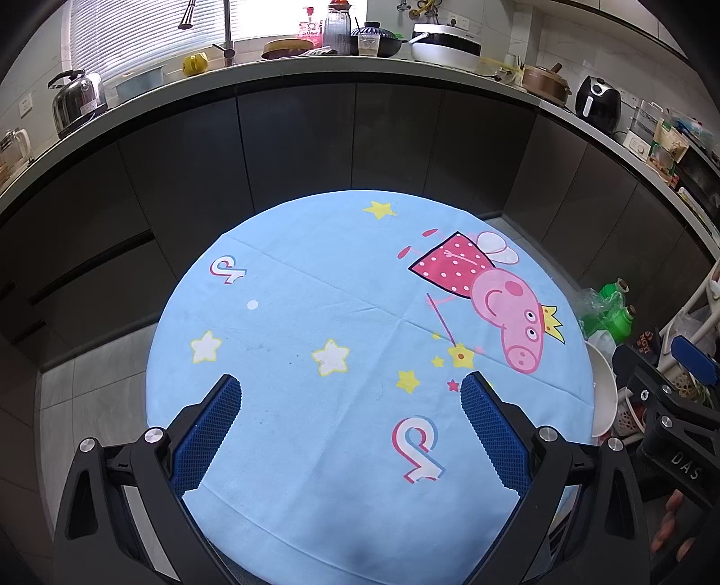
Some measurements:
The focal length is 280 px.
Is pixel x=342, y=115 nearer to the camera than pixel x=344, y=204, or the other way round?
Pixel x=344, y=204.
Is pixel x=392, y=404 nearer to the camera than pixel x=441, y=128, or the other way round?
Pixel x=392, y=404.
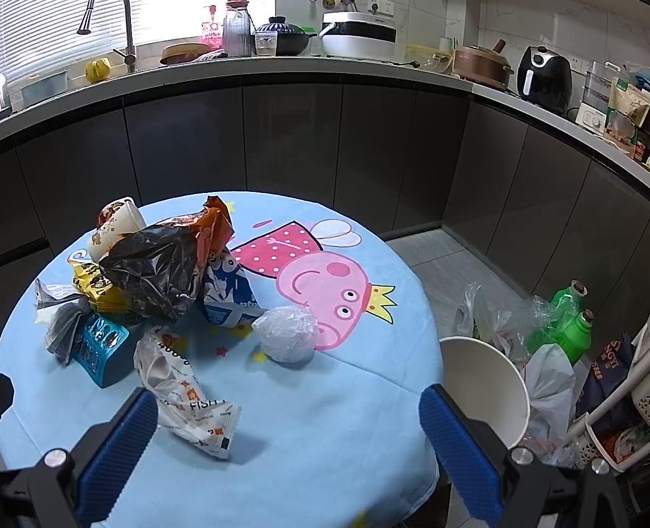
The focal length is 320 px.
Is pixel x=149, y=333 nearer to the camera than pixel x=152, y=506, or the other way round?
Pixel x=152, y=506.
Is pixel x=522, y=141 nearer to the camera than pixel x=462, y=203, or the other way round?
Pixel x=522, y=141.
